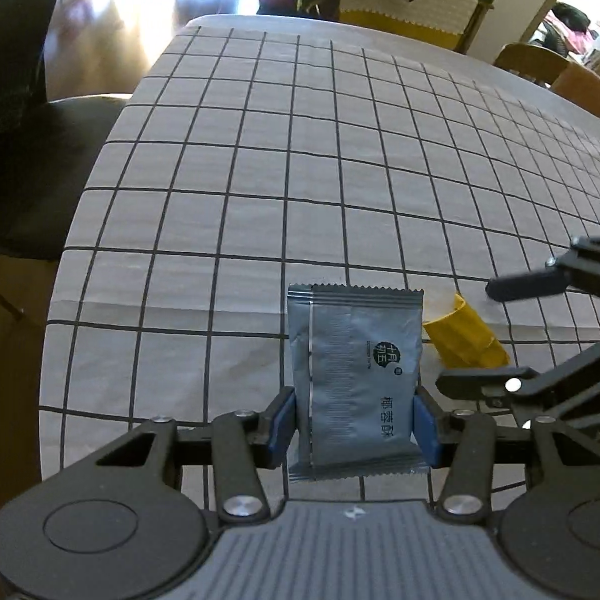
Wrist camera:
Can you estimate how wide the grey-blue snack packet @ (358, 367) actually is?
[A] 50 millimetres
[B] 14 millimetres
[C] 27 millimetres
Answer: A
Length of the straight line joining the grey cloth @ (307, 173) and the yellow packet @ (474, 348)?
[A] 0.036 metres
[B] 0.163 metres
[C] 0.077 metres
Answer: B
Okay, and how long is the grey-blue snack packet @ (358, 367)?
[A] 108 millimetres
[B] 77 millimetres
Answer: B
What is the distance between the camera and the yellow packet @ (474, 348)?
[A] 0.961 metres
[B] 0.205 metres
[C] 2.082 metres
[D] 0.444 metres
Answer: B
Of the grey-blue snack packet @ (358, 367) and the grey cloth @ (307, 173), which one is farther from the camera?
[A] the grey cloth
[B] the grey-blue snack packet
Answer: A
